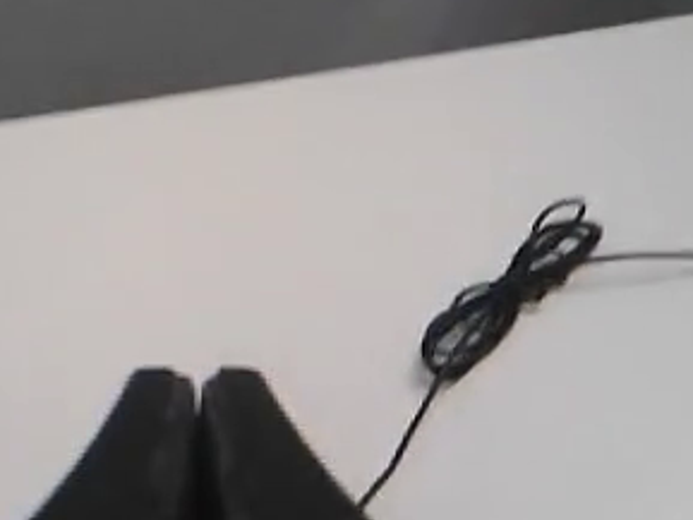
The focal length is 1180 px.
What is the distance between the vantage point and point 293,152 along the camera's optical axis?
0.679m

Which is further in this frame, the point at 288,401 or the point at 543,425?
the point at 288,401

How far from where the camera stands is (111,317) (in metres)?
0.605

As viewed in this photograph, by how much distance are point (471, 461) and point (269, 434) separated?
0.405 metres

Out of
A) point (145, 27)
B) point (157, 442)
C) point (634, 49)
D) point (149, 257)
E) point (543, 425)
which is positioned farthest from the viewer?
point (145, 27)

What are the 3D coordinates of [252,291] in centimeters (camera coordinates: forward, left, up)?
(59.7, 4.7, -1.6)

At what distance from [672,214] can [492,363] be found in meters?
0.119

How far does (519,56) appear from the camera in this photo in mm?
701

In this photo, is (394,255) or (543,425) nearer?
(543,425)

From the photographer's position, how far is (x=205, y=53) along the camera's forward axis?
1.268 metres

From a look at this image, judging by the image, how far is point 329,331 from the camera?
565mm

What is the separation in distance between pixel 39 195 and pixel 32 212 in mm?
15

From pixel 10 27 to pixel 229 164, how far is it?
2.257 ft

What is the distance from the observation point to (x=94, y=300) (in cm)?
61.8

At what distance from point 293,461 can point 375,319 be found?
1.543 ft

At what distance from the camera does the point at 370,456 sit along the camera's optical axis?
508 millimetres

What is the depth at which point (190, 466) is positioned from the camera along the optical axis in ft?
0.318

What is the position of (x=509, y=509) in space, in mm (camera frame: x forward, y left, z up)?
(478, -61, -95)

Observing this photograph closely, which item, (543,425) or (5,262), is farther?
(5,262)

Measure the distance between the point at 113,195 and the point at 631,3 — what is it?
2.217 ft

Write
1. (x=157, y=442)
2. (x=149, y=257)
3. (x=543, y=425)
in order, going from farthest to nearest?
(x=149, y=257) → (x=543, y=425) → (x=157, y=442)

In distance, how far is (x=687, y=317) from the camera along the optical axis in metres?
0.530

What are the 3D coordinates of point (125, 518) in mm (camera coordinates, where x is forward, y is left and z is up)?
(84, 16, -18)
